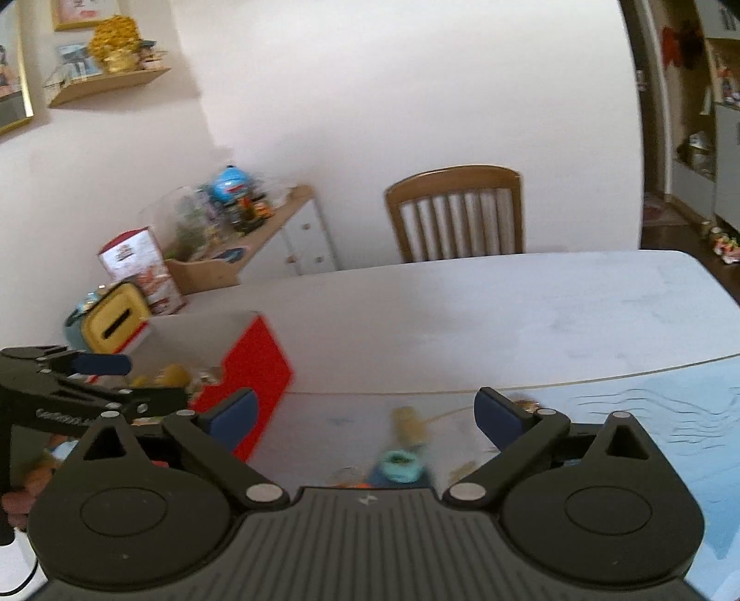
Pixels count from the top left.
Between the surface at (342, 181) and the wooden cylinder located at (410, 423), the object deeper in the scene is the surface at (342, 181).
Between the wooden cylinder located at (410, 423) and the yellow container located at (116, 321), the distance is 638 millimeters.
The yellow container located at (116, 321) and the surface at (280, 96) differ in depth, and the closer of them is the yellow container located at (116, 321).
Between the surface at (502, 136) and the surface at (501, 63), the one more in the foreground is the surface at (501, 63).
